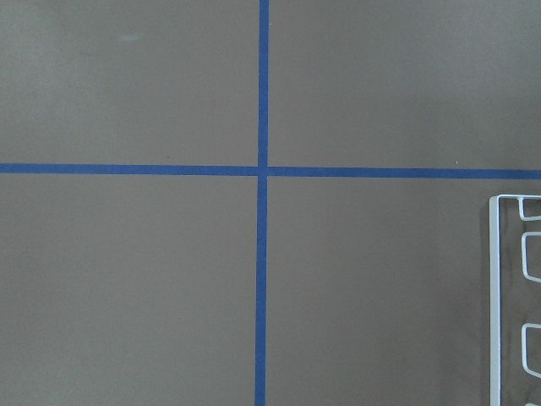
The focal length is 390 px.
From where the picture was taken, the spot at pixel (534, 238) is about 398 mm away.
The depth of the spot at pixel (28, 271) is 384 mm.
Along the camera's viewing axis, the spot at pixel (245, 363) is 381 mm out.
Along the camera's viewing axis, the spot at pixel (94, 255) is 387 mm out.
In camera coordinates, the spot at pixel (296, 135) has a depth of 403 mm.
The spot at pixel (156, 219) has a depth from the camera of 392 mm.
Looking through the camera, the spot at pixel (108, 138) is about 398 mm away.
